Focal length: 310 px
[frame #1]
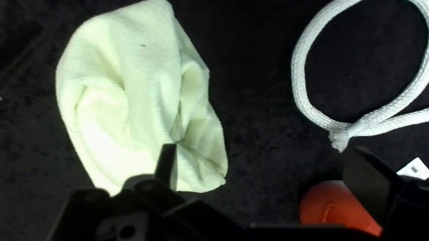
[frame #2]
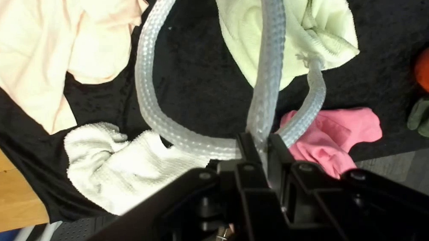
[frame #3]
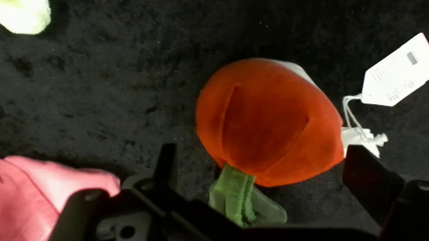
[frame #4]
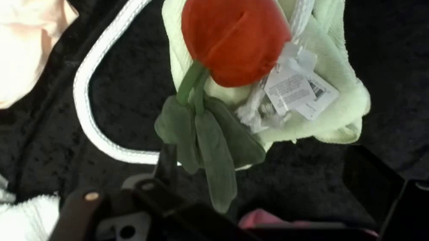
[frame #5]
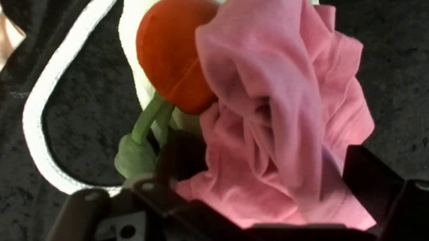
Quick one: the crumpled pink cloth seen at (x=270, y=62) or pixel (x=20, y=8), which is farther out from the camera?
pixel (x=20, y=8)
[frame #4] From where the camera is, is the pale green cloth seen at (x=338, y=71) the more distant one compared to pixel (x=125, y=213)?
yes
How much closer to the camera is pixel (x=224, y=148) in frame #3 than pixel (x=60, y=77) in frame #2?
9.1 in
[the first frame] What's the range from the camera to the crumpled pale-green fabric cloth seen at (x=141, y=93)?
10.4 in
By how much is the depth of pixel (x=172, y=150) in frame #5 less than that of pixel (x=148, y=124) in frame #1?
4.9 in
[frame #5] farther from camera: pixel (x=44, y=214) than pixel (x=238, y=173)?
yes
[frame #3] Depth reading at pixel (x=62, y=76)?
8.1 in
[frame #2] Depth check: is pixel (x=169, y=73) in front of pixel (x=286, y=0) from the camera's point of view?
no
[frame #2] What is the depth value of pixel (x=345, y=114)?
19.4 in
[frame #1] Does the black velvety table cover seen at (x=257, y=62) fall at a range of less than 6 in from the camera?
no
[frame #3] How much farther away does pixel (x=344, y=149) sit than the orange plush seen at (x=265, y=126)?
1.1 in
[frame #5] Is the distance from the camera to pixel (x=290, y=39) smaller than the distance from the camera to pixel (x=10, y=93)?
yes
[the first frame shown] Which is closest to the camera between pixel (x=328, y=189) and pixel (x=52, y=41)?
pixel (x=52, y=41)
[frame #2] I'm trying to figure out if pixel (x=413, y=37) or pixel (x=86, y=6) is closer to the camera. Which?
pixel (x=86, y=6)
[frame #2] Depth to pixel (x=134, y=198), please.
19.3 in
